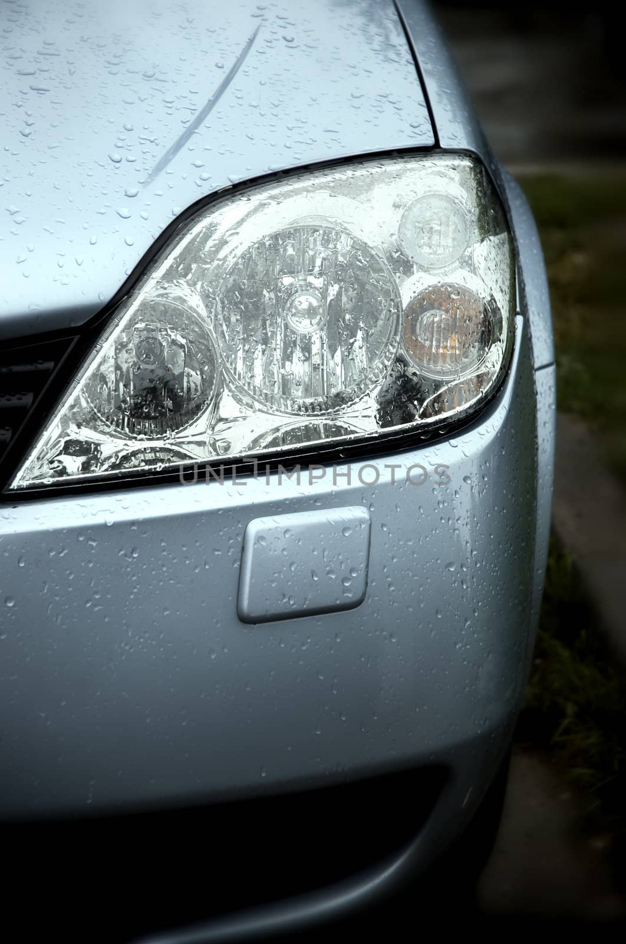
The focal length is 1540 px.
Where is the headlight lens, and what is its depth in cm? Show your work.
Location: (298, 325)
Endpoints: (11, 487), (509, 234)
Size in pixels = √((509 − 11)² + (487 − 234)²) = 559 px
Physical size ≈ 50.0 cm
Depth = focal length × physical size ÷ size in pixels = 1540 × 50.0 ÷ 559 = 137.7 cm
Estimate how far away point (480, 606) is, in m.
1.362
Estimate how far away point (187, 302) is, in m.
1.371
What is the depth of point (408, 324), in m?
1.389
